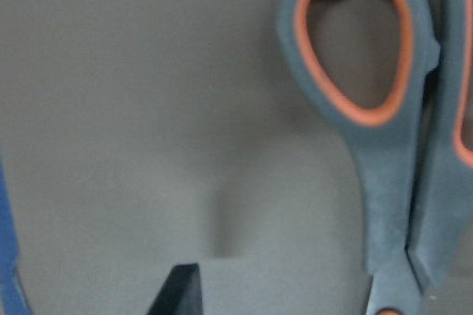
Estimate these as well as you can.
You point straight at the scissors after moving 1.8 centimeters to the right and 2.7 centimeters up.
